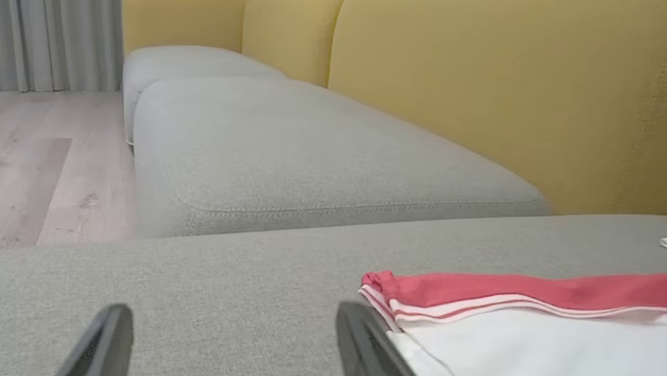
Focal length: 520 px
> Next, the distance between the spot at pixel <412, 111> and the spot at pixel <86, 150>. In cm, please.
Approx. 138.1 cm.
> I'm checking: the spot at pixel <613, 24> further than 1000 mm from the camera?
Nope.
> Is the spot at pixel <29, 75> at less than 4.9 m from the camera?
Yep.
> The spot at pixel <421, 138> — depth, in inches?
Approx. 37.2 in.
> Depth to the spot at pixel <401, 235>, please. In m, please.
Approx. 0.460 m.
